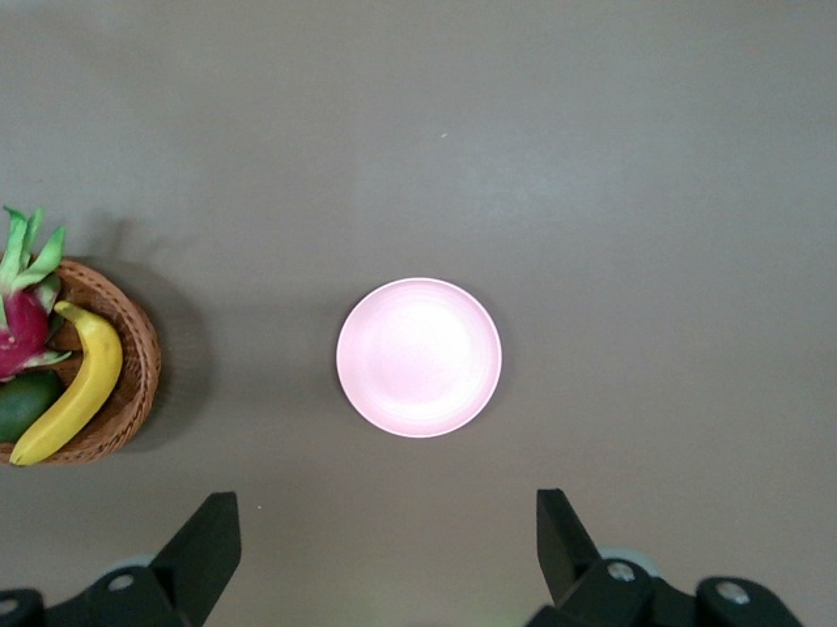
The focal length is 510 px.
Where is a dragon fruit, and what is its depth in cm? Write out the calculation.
Position in the image: (30, 284)
Opposite edges: (34, 212), (34, 366)
Size in pixels = 366 - 212 = 154 px
Actual size: about 17.0 cm
Distance = focal length * actual size / size in pixels = 510 * 17.0 / 154 = 56.3 cm
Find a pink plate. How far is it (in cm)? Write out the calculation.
Position in the image: (420, 358)
Opposite edges: (336, 357), (500, 357)
Size in pixels = 500 - 336 = 164 px
Actual size: about 19.4 cm
Distance = focal length * actual size / size in pixels = 510 * 19.4 / 164 = 60.3 cm
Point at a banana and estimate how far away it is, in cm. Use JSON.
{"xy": [83, 399], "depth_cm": 57.3}
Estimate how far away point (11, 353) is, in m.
0.531
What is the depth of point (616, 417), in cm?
63.2
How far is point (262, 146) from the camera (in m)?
0.590
